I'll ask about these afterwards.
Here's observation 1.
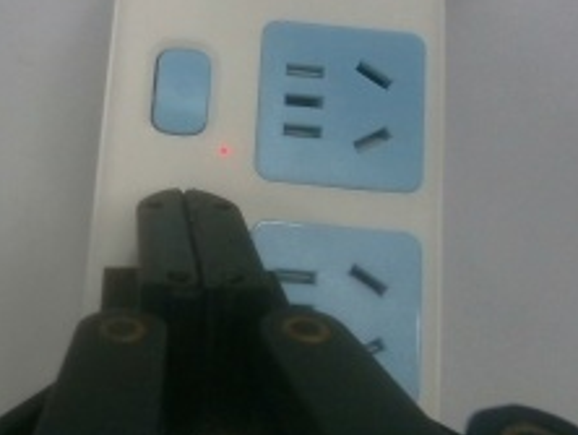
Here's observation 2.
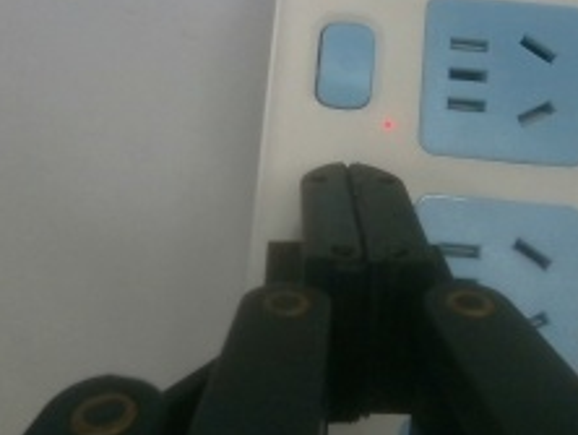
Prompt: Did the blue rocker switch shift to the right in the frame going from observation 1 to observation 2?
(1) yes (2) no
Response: (1)

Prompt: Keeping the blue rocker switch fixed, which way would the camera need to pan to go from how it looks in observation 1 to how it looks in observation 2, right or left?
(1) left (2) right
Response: (1)

